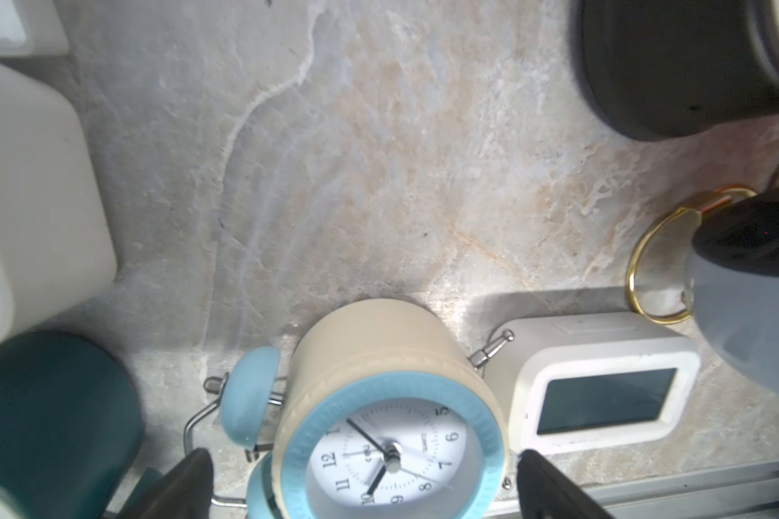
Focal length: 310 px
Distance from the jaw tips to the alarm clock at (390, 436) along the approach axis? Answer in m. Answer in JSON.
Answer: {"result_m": 0.013}
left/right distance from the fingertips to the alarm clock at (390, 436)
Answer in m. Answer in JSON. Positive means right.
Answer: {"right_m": 0.007}
